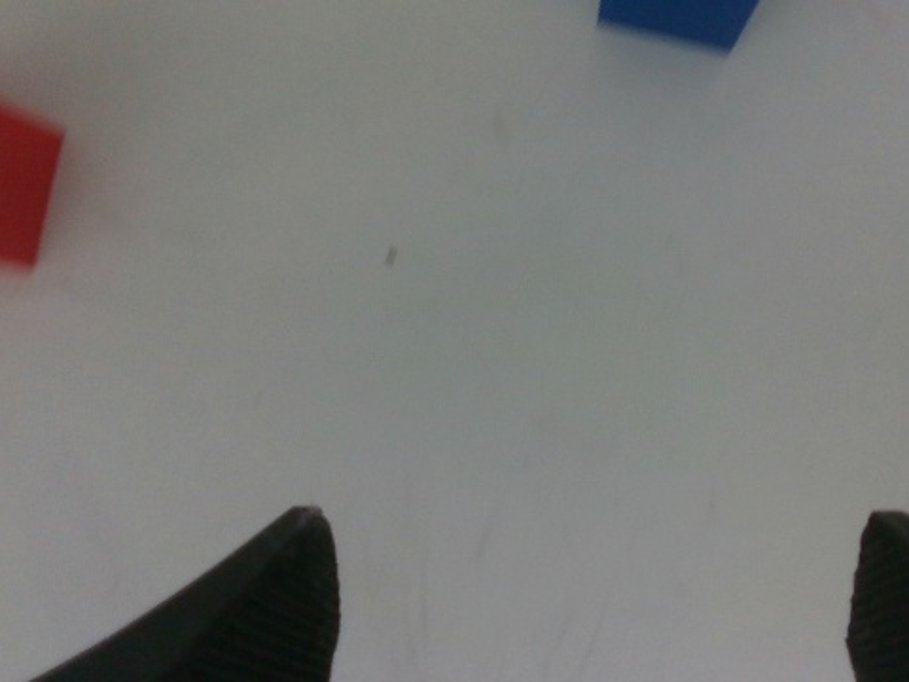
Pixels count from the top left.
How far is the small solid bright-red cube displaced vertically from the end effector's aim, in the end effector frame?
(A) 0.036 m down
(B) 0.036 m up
(B) 0.036 m up

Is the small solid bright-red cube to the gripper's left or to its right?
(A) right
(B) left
(B) left

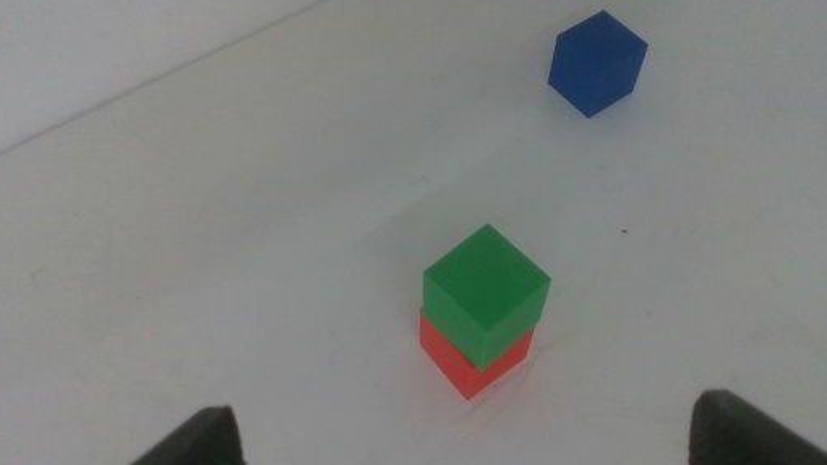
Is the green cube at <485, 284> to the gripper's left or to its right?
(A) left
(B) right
(B) right

